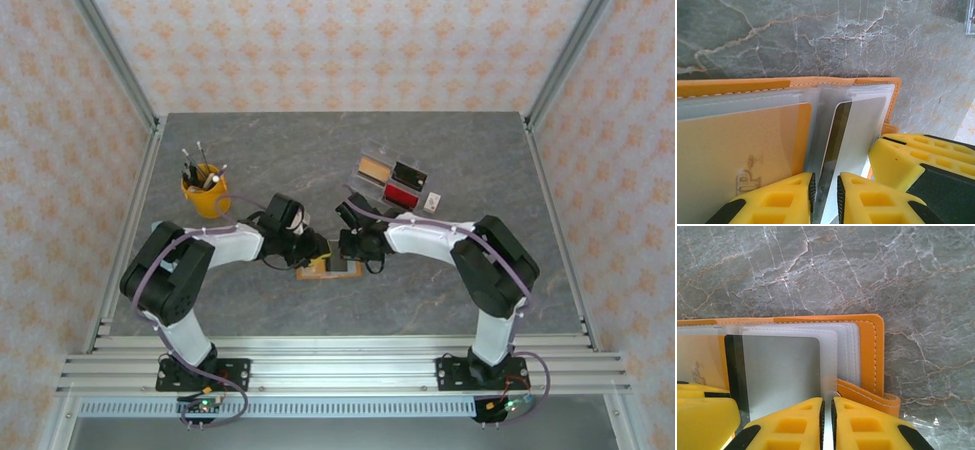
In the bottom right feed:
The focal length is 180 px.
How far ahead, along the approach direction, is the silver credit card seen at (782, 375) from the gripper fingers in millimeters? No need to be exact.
12 mm forward.
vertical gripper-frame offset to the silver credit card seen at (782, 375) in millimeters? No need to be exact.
Approximately 9 mm up.
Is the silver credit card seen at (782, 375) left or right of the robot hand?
Pretty sure it's left.
